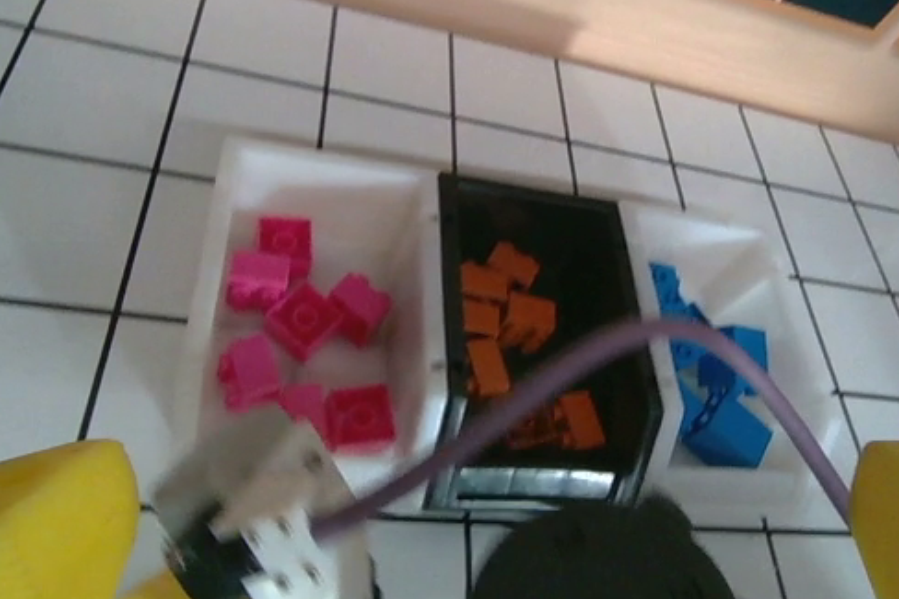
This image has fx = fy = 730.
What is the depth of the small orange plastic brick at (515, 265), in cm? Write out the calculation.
Real size ≈ 3.2 cm
Edges: (492, 251), (534, 277)
Size in pixels = √((534 - 492)² + (277 - 251)²) = 49 px
Depth = focal length · real size / size in pixels = 730 · 3.2 / 49 = 47.7 cm
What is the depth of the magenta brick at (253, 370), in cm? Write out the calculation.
Real size ≈ 3.1 cm
Edges: (220, 380), (275, 364)
Size in pixels = √((275 - 220)² + (380 - 364)²) = 57 px
Depth = focal length · real size / size in pixels = 730 · 3.1 / 57 = 39.7 cm
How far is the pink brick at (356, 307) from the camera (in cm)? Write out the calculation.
Real size ≈ 3.2 cm
Edges: (332, 289), (378, 324)
Size in pixels = √((378 - 332)² + (324 - 289)²) = 58 px
Depth = focal length · real size / size in pixels = 730 · 3.2 / 58 = 40.3 cm
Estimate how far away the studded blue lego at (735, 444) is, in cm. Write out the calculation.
Real size ≈ 3.9 cm
Edges: (709, 421), (758, 465)
Size in pixels = √((758 - 709)² + (465 - 421)²) = 66 px
Depth = focal length · real size / size in pixels = 730 · 3.9 / 66 = 43.1 cm
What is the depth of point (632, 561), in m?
0.157
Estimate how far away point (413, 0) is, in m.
0.610
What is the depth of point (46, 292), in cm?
39.0
